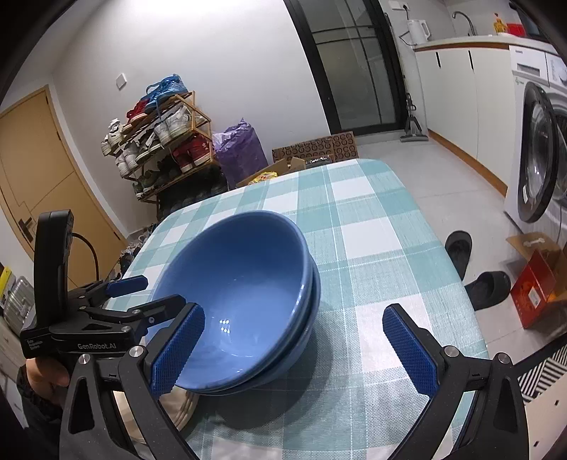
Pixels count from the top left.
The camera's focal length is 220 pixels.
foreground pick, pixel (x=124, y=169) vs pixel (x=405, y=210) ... pixel (x=405, y=210)
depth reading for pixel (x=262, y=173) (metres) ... 1.043
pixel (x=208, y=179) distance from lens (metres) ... 1.236
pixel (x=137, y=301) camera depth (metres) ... 0.352
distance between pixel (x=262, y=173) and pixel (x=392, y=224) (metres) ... 0.867
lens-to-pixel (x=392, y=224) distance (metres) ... 0.299
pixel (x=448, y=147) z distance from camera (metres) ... 1.279
